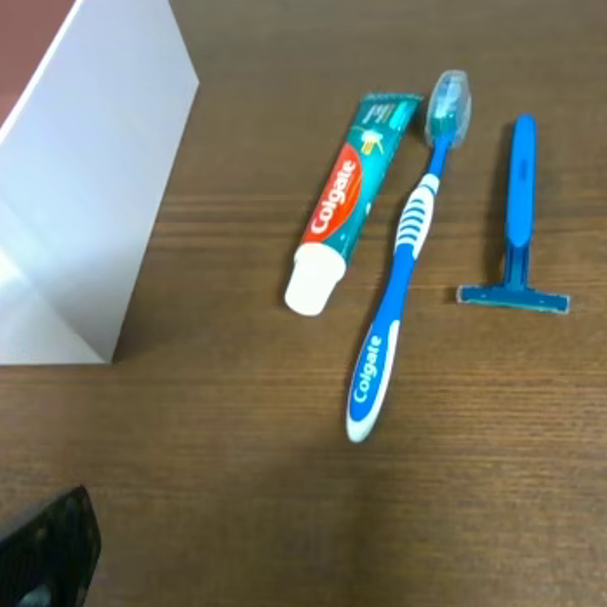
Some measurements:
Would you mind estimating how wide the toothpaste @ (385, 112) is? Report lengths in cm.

2.2

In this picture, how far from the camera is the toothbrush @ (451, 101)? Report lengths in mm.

271

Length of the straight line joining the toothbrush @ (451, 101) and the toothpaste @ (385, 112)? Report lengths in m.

0.035

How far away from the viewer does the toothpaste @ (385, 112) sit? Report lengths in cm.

28.6

